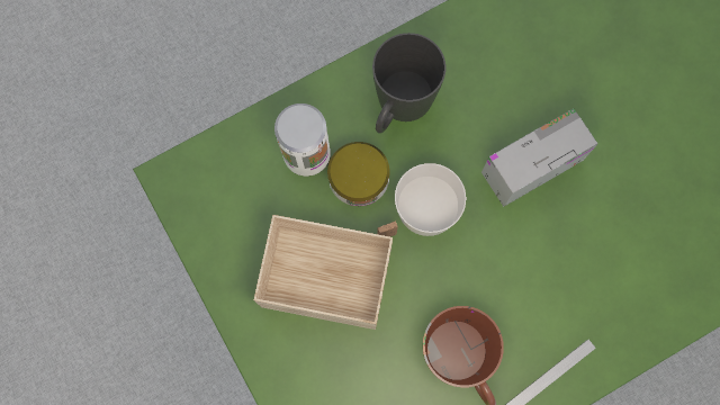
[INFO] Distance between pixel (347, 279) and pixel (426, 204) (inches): 6.0
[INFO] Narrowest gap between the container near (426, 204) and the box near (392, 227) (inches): 0.4
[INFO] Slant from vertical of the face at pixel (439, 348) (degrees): 90
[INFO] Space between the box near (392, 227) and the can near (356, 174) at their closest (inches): 1.7
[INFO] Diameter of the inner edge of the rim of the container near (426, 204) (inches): 3.6
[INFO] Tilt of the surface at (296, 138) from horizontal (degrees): 0
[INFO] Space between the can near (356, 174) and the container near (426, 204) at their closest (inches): 0.7
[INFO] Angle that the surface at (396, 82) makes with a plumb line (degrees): 90
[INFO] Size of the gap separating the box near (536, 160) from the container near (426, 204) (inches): 1.7
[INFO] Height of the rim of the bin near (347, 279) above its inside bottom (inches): 3.1
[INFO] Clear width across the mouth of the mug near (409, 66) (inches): 3.6
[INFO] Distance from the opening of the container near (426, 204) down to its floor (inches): 1.7
